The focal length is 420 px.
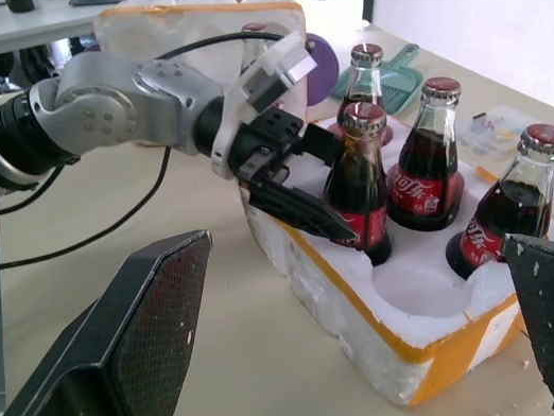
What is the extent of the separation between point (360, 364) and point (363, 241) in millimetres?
91

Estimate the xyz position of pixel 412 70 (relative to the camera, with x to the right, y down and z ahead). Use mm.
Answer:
(238, -241, 730)

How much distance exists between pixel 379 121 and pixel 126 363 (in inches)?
9.39

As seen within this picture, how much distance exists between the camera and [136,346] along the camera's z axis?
6.3 cm

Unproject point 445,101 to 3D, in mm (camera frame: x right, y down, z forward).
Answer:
(121, -77, 296)

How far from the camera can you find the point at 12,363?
14.25 inches

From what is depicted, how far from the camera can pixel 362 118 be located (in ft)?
0.87

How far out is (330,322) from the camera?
326 millimetres

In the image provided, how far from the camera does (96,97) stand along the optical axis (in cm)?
29.4

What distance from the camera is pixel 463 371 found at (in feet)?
0.99

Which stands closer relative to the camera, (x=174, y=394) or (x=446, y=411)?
(x=174, y=394)

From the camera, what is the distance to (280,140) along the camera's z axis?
0.989 feet

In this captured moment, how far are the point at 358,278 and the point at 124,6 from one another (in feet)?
1.23

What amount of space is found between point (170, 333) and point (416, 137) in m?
0.28

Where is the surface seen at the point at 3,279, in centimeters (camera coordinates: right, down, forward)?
(-28.0, 7.4, 43.5)

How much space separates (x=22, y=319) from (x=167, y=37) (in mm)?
334

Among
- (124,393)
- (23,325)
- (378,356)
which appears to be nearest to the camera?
(124,393)

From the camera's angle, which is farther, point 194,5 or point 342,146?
point 194,5

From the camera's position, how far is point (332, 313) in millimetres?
312

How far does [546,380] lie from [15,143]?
345mm

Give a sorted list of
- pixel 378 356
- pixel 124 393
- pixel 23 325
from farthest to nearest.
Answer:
pixel 23 325
pixel 378 356
pixel 124 393

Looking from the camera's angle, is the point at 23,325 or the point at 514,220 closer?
the point at 514,220

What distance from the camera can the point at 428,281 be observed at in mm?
308
